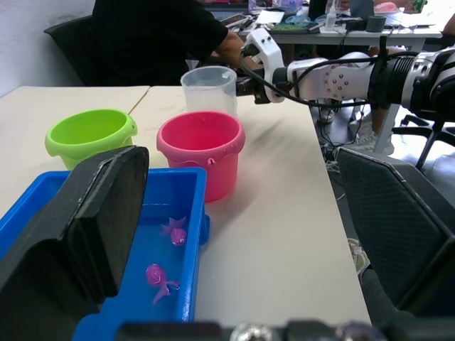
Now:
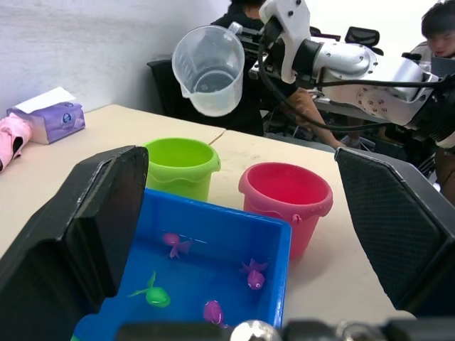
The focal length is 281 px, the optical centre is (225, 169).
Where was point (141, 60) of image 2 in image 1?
[36, 28]
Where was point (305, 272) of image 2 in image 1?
[236, 205]
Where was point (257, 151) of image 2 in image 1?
[184, 103]
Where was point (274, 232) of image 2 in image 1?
[192, 180]
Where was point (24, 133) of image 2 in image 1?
out of view
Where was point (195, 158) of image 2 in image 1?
[113, 127]
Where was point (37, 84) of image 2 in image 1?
out of view
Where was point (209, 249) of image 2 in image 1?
[142, 210]
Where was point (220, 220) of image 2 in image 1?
hidden
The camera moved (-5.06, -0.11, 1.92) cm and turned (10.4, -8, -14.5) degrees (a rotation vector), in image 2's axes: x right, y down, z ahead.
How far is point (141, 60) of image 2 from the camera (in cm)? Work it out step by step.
Same point in image 1: (36, 28)
Lens distortion: small
With the camera's turn undone = (36, 28) rotated by (-10.4, 8, 14.5) degrees = (128, 62)
Disparity in x = 128 - 141 = -13 px
Pixels from centre = 128 - 225 = -97 px
Depth = (focal length × move right - pixels from centre × move ahead) / disparity = (281 × (-5.06) - (-97) × 1.92) / (-13) = (-1421.86 - (-186.24)) / (-13) = -1235.62 / (-13) = 95.0 cm
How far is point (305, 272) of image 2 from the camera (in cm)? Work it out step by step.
Same point in image 1: (236, 205)
Lens distortion: small
With the camera's turn undone = (236, 205) rotated by (-10.4, 8, 14.5) degrees = (260, 266)
Disparity in x = 260 - 305 = -45 px
Pixels from centre = 260 - 225 = 35 px
Depth = (focal length × move right - pixels from centre × move ahead) / disparity = (281 × (-5.06) - 35 × 1.92) / (-45) = (-1421.86 - 67.2) / (-45) = -1489.06 / (-45) = 33.1 cm
